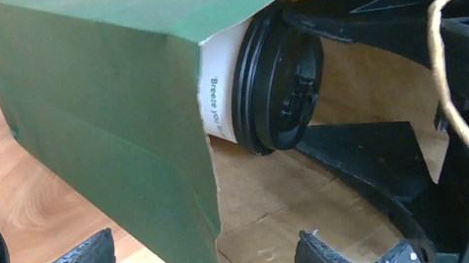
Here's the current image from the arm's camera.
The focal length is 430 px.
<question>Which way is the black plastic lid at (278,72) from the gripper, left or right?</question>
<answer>right</answer>
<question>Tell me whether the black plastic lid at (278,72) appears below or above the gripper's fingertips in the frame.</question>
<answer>above</answer>
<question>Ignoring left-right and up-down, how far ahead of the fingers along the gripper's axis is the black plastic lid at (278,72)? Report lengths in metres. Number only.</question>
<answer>0.103</answer>
